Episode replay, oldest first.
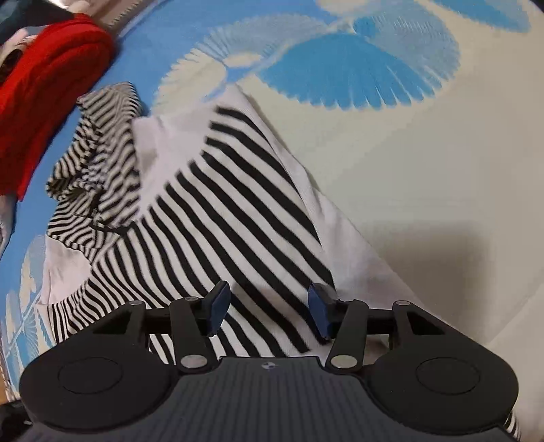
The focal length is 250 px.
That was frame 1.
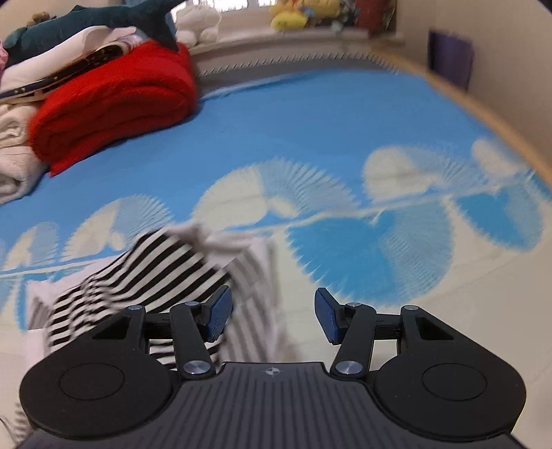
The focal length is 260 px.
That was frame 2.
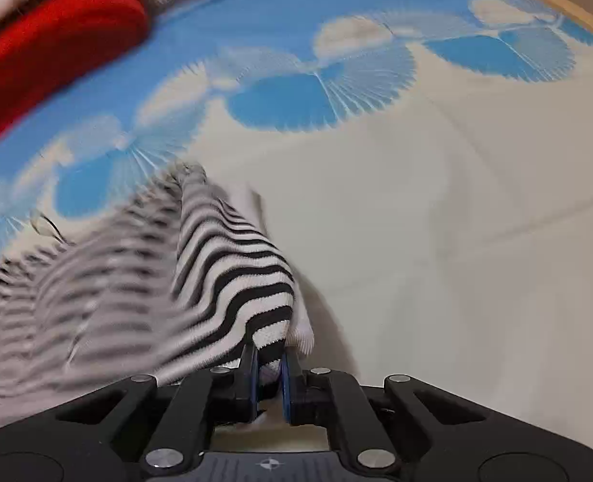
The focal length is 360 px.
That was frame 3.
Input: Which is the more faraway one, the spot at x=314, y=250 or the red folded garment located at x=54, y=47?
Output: red folded garment located at x=54, y=47
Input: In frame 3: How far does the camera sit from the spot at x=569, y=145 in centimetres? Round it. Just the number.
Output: 29
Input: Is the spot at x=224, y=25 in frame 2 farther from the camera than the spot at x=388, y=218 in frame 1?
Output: yep
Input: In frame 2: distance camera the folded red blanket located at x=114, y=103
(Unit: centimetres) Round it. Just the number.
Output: 54
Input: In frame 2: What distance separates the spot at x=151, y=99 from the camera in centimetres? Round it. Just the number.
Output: 58
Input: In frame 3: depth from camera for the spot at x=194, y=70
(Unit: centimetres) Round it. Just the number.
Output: 57
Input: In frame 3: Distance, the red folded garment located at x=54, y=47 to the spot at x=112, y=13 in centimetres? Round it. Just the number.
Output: 17
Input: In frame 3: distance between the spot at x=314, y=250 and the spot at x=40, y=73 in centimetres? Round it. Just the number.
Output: 91
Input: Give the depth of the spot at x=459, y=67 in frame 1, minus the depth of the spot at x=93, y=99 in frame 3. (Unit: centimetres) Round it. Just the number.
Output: -48
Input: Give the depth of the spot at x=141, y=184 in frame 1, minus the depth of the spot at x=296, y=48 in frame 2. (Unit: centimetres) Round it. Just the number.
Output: -68
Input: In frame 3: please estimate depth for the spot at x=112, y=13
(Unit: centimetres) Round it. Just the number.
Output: 68
